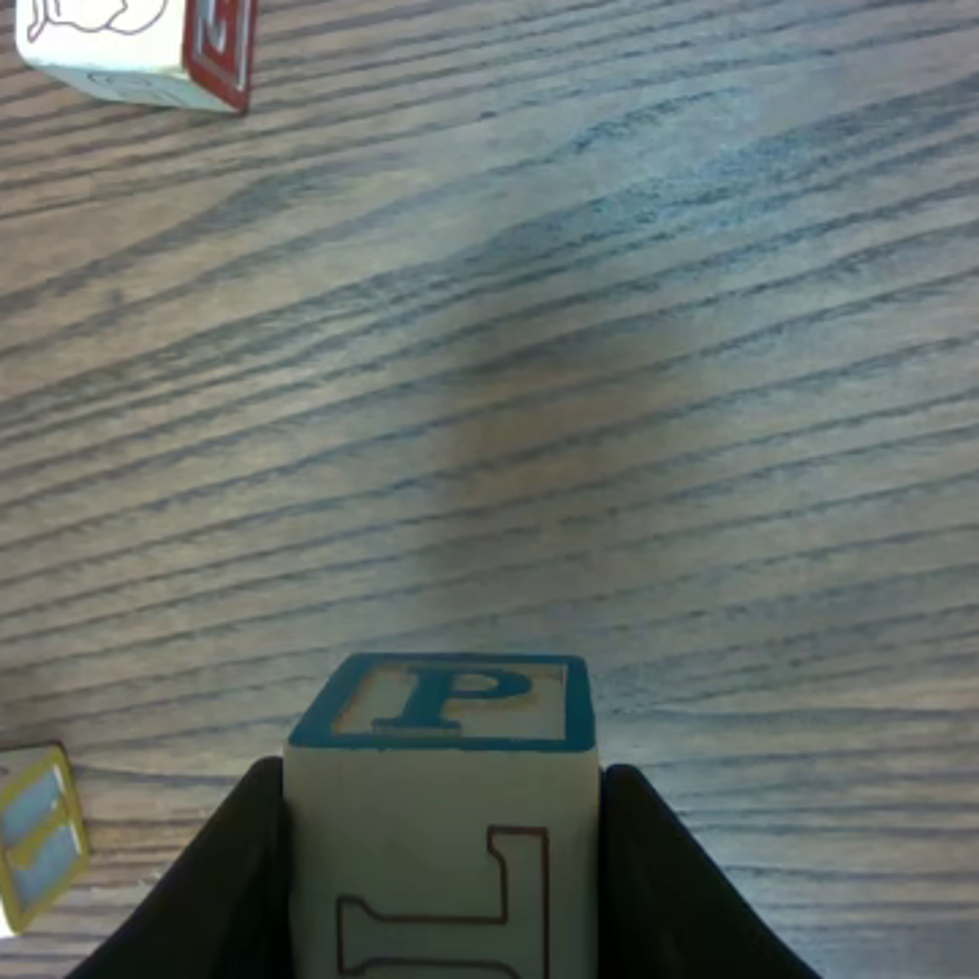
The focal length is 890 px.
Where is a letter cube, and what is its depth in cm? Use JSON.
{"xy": [441, 776], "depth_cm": 7.8}
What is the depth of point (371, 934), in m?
0.079
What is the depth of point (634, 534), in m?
0.180
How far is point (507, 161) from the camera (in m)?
0.172
